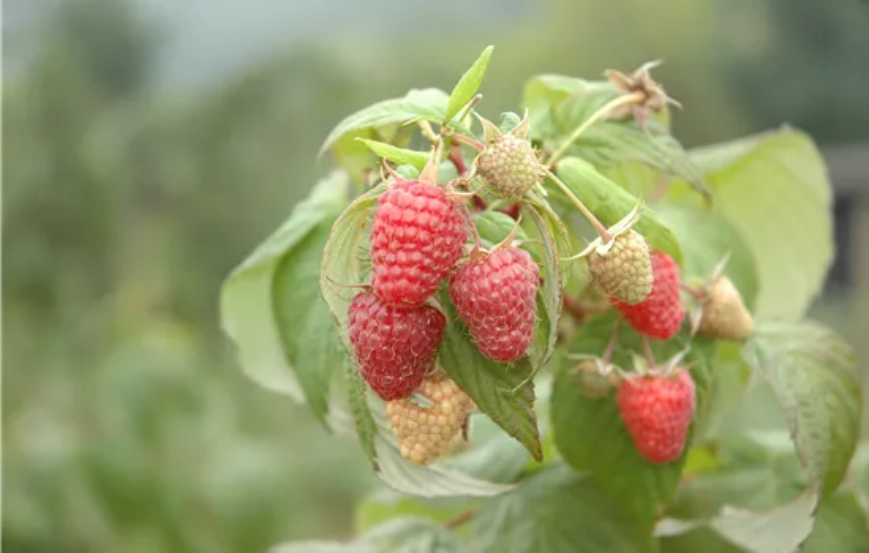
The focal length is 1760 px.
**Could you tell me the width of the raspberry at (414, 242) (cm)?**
about 2.1 cm

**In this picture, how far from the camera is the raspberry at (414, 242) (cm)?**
about 30.2 cm

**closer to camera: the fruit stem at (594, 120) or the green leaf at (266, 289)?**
the fruit stem

